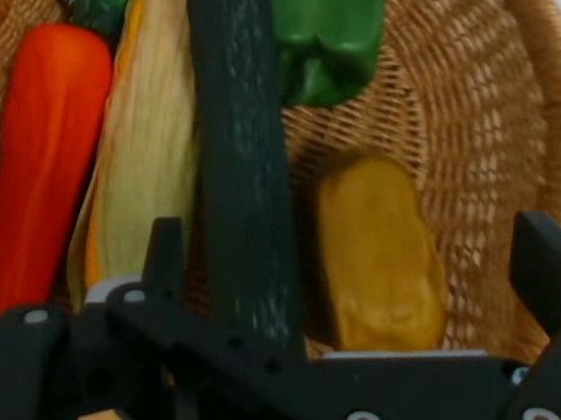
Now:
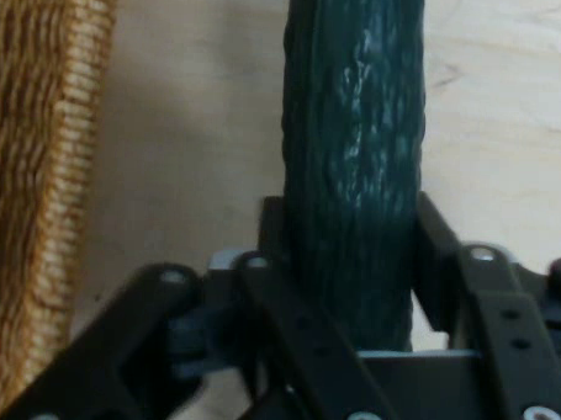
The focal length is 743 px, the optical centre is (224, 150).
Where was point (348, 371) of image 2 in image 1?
on the gripper
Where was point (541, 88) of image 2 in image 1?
out of view
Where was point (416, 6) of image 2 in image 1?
out of view
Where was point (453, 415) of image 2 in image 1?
on the gripper
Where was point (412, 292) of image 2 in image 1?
out of view
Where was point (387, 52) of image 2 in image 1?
out of view
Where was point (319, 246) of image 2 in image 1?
out of view
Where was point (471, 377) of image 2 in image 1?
on the gripper
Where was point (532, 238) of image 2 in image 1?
out of view
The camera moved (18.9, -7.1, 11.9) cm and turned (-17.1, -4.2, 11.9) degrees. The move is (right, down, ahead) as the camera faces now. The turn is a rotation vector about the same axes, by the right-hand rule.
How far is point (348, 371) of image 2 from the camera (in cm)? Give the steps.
Match in image 1: it moves with the camera, so can't triangulate
Depth by eye: about 10.4 cm
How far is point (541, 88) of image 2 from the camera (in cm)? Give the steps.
Match in image 1: out of view, so can't triangulate
Depth by eye: about 24.2 cm
